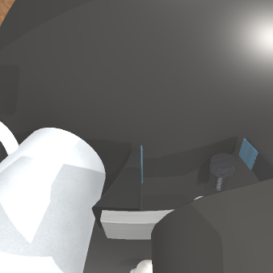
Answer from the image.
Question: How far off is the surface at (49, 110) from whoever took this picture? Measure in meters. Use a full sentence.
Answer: Seen from the camera, the surface at (49, 110) lies at a depth of 0.102 meters.

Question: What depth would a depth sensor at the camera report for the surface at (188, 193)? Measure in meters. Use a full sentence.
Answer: The surface at (188, 193) appears at a camera distance of 0.137 meters.

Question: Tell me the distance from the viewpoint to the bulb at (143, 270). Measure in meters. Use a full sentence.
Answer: Relative to the camera, the bulb at (143, 270) sits at a depth of 0.201 meters.

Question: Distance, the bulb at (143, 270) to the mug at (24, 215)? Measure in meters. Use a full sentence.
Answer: A straight line from the bulb at (143, 270) to the mug at (24, 215) would be 0.237 meters long.

